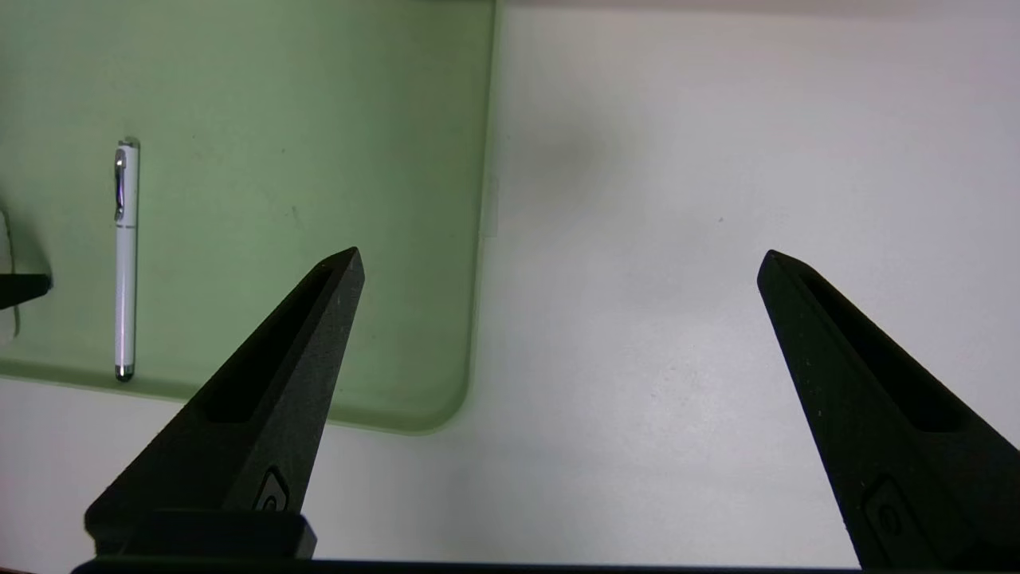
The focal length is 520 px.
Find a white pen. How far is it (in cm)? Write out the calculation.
Pixel: (125, 164)
Edges: (126, 380), (127, 138)
Span in pixels = sqrt((127 - 126)^2 + (380 - 138)^2) = 242 px
True span ≈ 13.9 cm
Distance = focal length * true span / span in pixels = 520 * 13.9 / 242 = 29.9 cm
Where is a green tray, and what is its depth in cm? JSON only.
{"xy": [303, 106], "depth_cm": 28.3}
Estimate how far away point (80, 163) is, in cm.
29.6
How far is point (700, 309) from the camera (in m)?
0.27
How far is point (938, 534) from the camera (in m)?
0.07
